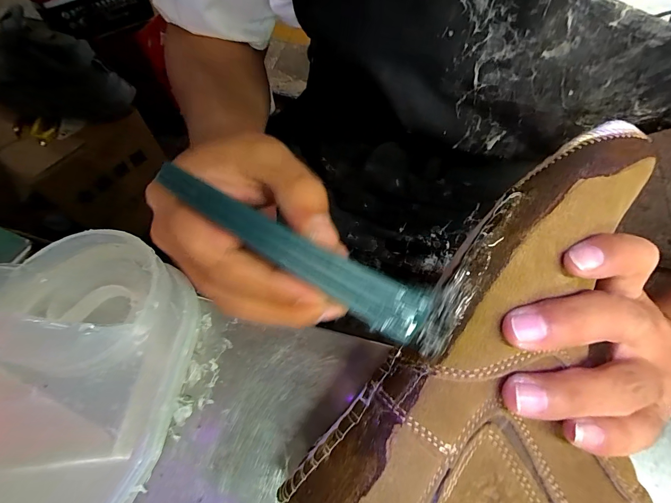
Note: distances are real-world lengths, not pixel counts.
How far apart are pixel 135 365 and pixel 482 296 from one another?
191 mm

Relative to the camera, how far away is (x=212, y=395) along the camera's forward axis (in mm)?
234

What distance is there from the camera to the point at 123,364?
0.629 ft

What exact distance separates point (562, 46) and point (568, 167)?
0.213ft

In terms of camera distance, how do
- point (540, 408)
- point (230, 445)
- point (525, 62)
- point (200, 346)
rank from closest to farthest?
1. point (540, 408)
2. point (525, 62)
3. point (230, 445)
4. point (200, 346)

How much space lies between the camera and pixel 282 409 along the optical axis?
0.230 m

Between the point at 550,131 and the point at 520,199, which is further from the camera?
the point at 550,131

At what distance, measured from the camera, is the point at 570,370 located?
0.147 metres

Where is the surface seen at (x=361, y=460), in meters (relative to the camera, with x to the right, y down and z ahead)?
(0.011, 0.092, 0.147)

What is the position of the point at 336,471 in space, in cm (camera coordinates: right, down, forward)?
(0.0, 9.8, 15.0)

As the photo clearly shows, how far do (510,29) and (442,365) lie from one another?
173 millimetres

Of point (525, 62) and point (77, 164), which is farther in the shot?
point (77, 164)

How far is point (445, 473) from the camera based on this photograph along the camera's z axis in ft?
0.476

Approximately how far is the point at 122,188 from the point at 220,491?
29.38 inches

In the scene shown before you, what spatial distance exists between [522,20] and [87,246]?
0.286m

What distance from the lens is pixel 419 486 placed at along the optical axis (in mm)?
144

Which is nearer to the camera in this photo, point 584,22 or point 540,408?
point 540,408

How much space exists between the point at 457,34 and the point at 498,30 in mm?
21

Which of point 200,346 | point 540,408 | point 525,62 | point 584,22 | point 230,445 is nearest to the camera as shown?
point 540,408

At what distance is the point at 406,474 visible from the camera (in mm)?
144

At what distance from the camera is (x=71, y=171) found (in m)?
0.640

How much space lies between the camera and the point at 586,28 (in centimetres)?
16.0

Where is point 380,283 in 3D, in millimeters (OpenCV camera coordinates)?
(19, 14, 143)
